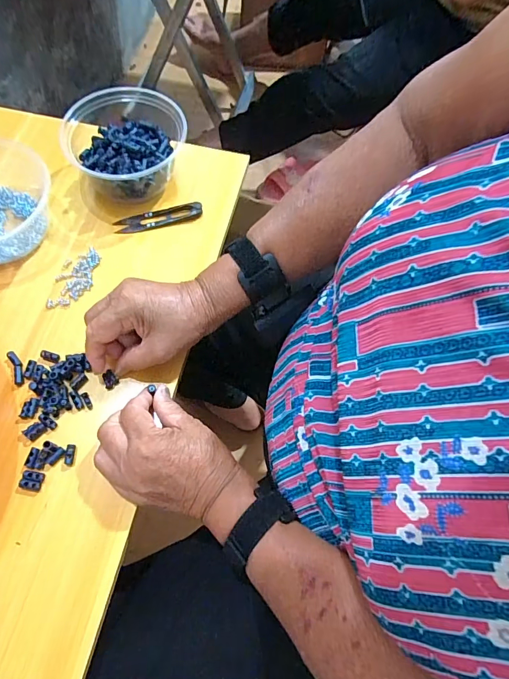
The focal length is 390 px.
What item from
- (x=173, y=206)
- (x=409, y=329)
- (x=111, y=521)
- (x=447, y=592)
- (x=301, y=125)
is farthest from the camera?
(x=301, y=125)

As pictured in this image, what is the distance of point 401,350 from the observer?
210 mm

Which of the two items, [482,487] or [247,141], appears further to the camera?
[247,141]

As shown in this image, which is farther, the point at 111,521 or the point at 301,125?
the point at 301,125

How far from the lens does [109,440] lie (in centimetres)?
30.6

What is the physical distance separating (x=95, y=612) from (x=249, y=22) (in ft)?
5.024

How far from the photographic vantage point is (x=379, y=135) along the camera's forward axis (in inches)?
12.82

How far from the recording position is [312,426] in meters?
0.272

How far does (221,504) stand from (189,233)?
1.038 ft

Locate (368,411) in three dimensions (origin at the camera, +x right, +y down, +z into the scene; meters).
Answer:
(0.058, 0.042, 0.218)

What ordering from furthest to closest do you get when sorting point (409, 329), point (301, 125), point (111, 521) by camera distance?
point (301, 125), point (111, 521), point (409, 329)

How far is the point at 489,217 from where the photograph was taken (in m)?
0.195

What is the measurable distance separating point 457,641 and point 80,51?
1350 millimetres

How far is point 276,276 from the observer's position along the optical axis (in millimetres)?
356

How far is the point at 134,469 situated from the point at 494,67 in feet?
1.089

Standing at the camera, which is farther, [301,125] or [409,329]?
[301,125]

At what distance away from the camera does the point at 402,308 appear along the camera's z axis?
0.215 m

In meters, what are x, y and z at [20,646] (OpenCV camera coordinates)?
(-0.188, 0.248, 0.259)

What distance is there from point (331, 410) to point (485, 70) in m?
0.204

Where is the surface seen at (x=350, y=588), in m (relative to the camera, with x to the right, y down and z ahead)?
(0.058, 0.160, 0.239)

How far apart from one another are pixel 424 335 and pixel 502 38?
163 mm

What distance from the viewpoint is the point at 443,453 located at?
185mm

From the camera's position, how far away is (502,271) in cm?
18.4
